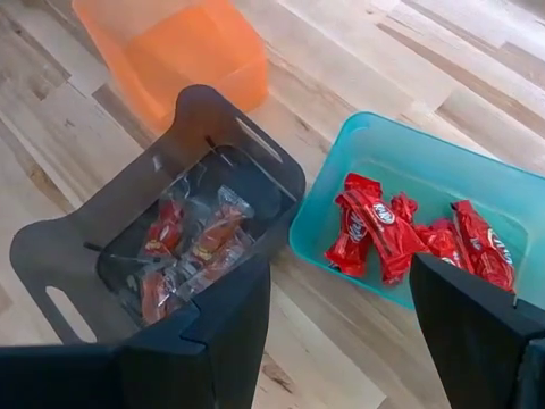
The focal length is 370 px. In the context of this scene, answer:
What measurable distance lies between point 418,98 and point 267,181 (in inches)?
6.71

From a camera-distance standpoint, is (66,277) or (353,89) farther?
(353,89)

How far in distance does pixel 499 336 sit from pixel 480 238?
0.820 ft

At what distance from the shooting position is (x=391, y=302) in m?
0.298

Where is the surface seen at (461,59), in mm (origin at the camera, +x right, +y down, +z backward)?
(193, -148, -356)

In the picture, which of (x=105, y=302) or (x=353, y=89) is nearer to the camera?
(x=105, y=302)

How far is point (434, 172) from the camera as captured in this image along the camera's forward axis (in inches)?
12.07

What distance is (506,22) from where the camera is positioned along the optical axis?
35.9 centimetres

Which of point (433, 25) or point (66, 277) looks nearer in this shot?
point (66, 277)

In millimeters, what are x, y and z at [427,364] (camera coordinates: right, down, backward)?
(123, 127, -278)

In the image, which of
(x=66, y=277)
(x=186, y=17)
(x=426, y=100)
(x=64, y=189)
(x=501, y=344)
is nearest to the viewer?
(x=501, y=344)

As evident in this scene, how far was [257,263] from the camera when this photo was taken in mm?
99

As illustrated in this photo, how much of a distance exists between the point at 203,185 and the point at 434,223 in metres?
0.215

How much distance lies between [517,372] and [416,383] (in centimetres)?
25.7

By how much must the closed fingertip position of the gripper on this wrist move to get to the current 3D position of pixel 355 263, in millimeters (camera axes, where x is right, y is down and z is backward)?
(46, 28, -186)

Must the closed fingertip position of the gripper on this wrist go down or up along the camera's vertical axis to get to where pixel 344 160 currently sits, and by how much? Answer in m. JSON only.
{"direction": "up", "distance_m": 0.057}

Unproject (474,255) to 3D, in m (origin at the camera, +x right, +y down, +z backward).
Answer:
(0.160, 0.040, -0.277)

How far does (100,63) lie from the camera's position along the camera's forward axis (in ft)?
1.453

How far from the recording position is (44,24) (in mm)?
478

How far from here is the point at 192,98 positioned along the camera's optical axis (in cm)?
30.6

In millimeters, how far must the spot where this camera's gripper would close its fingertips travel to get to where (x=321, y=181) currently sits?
181

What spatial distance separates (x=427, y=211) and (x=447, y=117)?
0.328 feet

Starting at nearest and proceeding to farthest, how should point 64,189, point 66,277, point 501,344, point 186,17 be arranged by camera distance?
point 501,344 → point 66,277 → point 64,189 → point 186,17

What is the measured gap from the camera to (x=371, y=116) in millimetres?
283

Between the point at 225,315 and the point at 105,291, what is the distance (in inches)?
12.46

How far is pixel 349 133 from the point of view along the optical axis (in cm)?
29.5

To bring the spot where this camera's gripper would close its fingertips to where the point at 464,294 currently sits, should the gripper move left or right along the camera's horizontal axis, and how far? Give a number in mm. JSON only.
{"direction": "right", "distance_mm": 17}
